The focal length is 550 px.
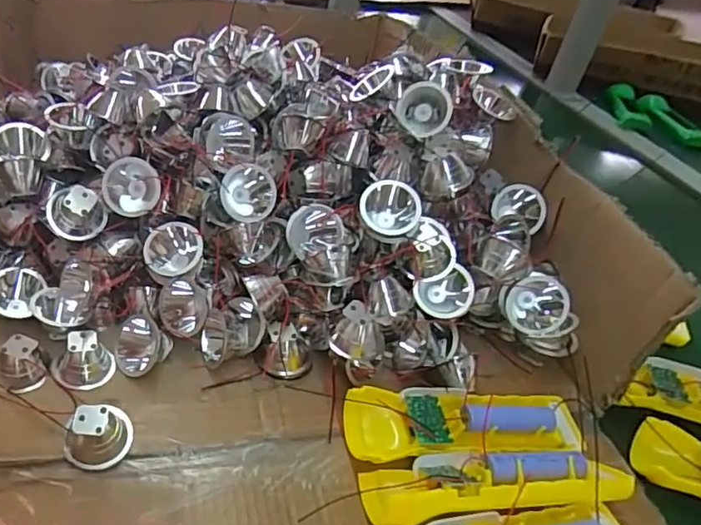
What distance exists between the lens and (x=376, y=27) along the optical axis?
0.670 m

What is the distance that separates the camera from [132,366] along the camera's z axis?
36.2cm

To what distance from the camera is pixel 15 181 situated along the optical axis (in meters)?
0.361

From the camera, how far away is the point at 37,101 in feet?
1.320

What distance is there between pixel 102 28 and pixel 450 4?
81.0 cm

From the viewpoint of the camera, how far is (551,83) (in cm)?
94.4

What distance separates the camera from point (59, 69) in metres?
0.550

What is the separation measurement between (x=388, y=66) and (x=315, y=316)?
214 millimetres

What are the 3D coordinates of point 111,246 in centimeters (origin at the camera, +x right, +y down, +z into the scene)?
(-18.0, -1.2, 38.8)

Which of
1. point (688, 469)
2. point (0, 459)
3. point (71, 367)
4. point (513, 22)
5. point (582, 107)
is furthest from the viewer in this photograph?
point (513, 22)

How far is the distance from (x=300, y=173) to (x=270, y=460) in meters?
0.212

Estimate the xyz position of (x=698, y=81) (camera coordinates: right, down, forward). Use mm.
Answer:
(462, -245, 866)

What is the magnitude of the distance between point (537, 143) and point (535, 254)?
89mm

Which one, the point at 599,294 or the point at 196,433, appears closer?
the point at 196,433

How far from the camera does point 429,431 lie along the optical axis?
36.5cm

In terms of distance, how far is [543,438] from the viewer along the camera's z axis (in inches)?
15.36

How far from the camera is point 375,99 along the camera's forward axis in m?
0.472

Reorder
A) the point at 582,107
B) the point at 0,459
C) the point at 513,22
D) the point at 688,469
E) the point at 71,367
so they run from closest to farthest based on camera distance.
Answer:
the point at 0,459, the point at 71,367, the point at 688,469, the point at 582,107, the point at 513,22

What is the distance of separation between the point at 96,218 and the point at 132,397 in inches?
5.46

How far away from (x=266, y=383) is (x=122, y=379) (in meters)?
0.103

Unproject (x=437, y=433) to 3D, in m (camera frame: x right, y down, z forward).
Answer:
(0.052, 0.110, 0.365)

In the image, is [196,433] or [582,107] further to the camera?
[582,107]

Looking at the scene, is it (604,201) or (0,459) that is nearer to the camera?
(0,459)
